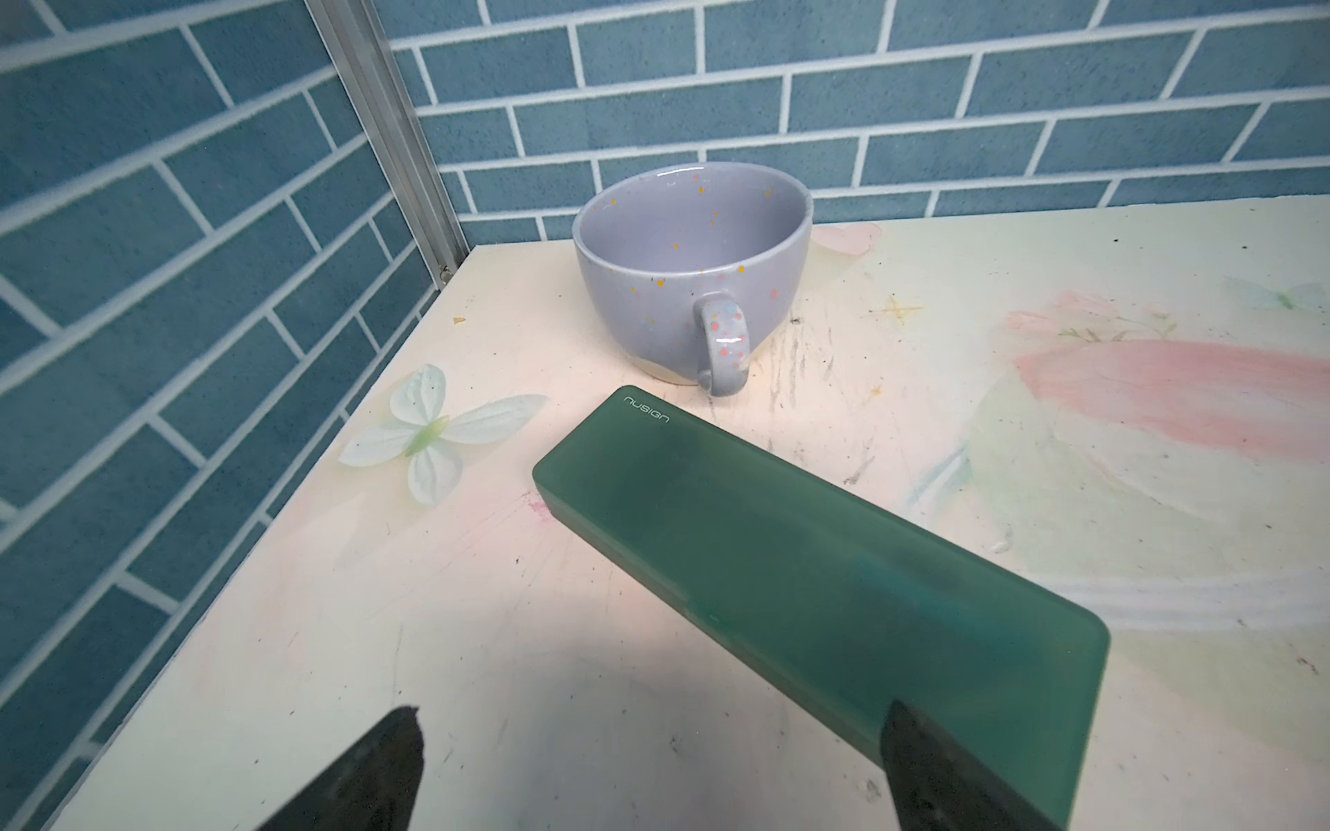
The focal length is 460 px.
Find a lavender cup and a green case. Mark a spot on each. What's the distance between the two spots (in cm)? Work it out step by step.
Lavender cup: pixel (632, 309), depth ≈ 22.4 cm
Green case: pixel (792, 560), depth ≈ 17.6 cm
Offset in the image plane ≈ 11.9 cm
Depth offset = 22.4 - 17.6 = 4.8 cm
Straight-line distance = √(offset in the image plane² + depth offset²) = √(11.9² + 4.8²) = 12.8 cm
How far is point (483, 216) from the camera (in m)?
0.446
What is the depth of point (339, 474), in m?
0.255
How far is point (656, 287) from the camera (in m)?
0.208
